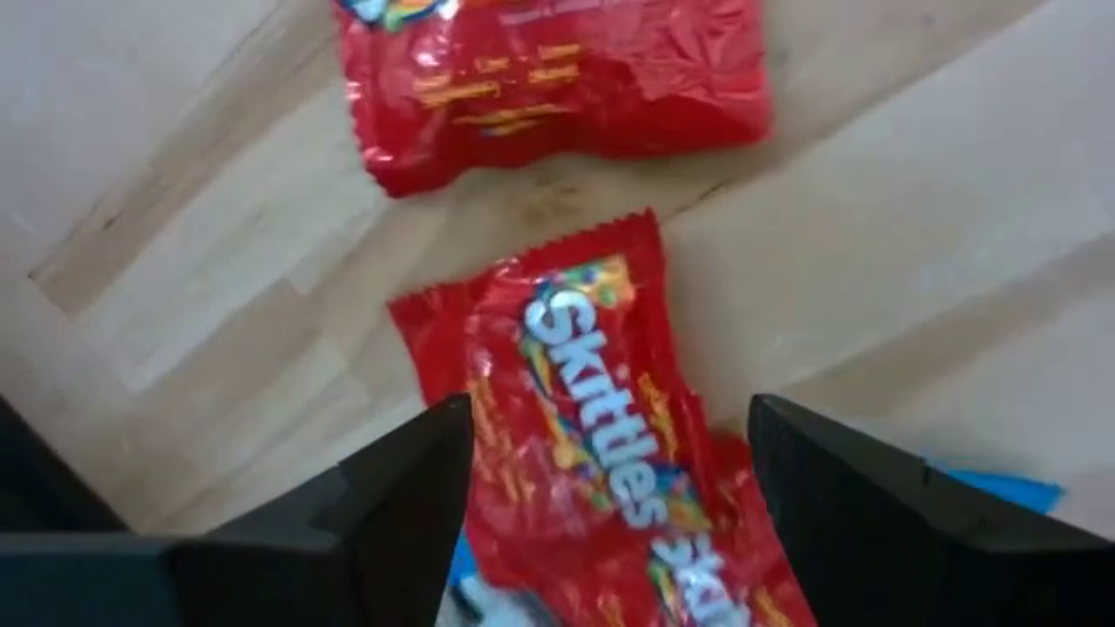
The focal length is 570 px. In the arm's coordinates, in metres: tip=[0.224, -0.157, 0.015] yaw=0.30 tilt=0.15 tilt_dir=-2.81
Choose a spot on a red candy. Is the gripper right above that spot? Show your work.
Red candy: at (600, 443)
Going straight down, the gripper lands at: (618, 391)
Error right in the image ≈ -0.004 m
Error up in the image ≈ -0.012 m
Image right, in the arm's axes = (cos(yaw), sin(yaw)) = (cos(0.30), sin(0.30)) = (0.955, 0.296)
Image up, in the arm's axes = (-sin(yaw), cos(yaw)) = (-0.296, 0.955)
Move = error right * image right + error up * image up = -0.004 * (0.955, 0.296) + (-0.012) * (-0.296, 0.955) = (0.000, -0.013) m
Target = tip + move = (0.224, -0.157) + (0.000, -0.013) = (0.224, -0.170) m
Length of the move = sqrt(0.000^2 + (-0.013)^2) = 0.013 m
Lined up (within 0.02 m)? 0.013 < 0.02, so yes
